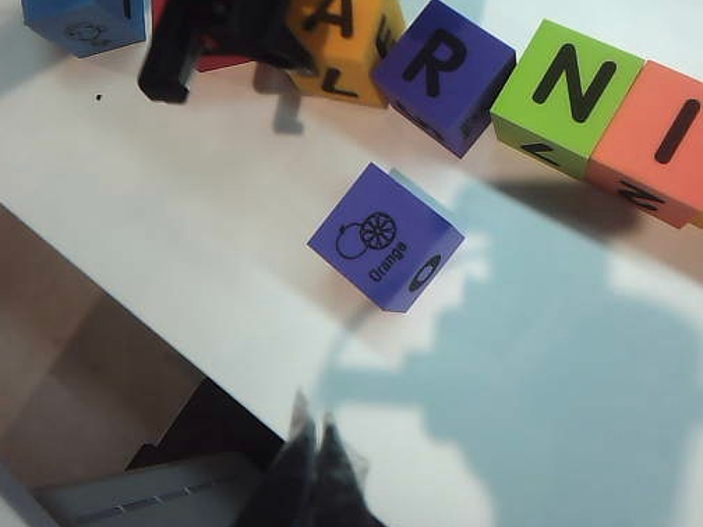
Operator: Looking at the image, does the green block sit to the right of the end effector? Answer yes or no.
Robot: Yes
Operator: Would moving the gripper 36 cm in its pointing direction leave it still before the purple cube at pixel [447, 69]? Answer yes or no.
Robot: No
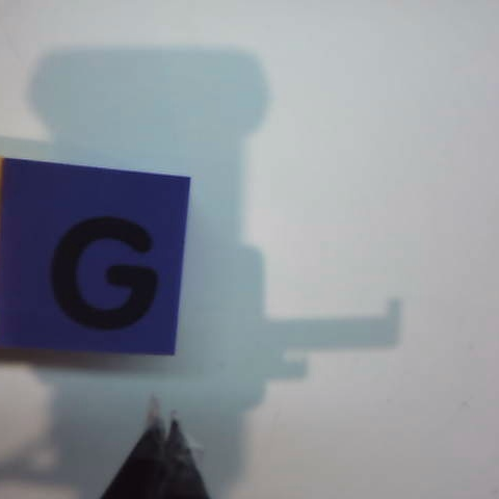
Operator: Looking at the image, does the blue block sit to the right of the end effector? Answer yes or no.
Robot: No
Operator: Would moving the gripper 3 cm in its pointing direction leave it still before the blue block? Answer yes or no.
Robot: Yes
